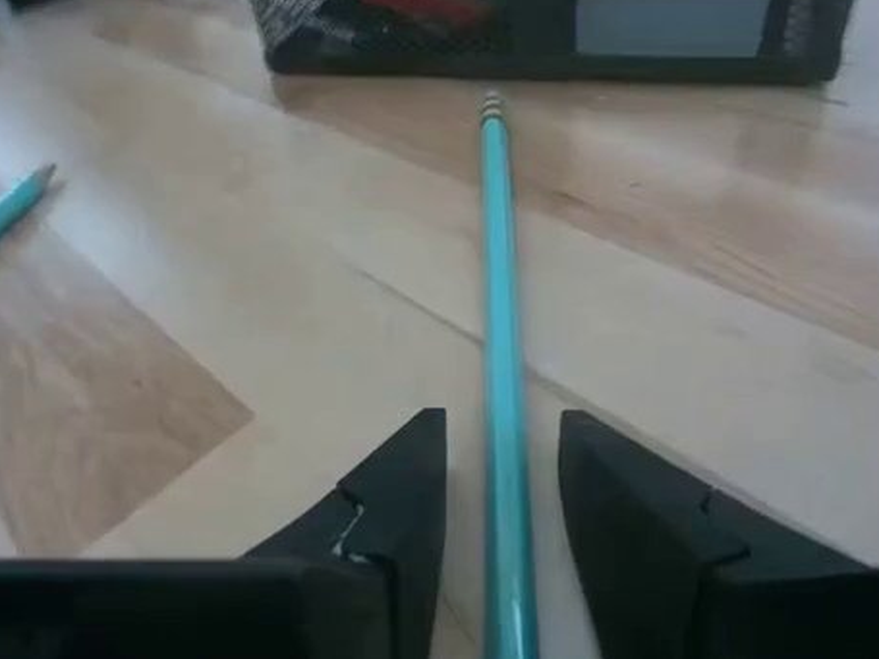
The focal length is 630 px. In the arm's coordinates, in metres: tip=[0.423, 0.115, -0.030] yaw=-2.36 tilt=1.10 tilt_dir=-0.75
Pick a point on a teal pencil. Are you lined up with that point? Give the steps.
Teal pencil: at (497, 286)
Going straight down, the gripper lands at: (507, 432)
Error right in the picture ≈ 0.000 m
Error up in the picture ≈ 0.025 m
Picture right, in the arm's axes = (cos(yaw), sin(yaw)) = (cos(-2.36), sin(-2.36)) = (-0.710, -0.704)
Picture up, in the arm's axes = (-sin(yaw), cos(yaw)) = (0.704, -0.710)
Move = error right × picture right + error up × picture up = 0.000 × (-0.710, -0.704) + 0.025 × (0.704, -0.710) = (0.018, -0.018) m
Goal = tip + move = (0.423, 0.115) + (0.018, -0.018) = (0.441, 0.097) m
Distance to move = √(0.018² + (-0.018)²) = 0.025 m
Lined up (within 0.02 m)? 0.025 ≥ 0.02, so no
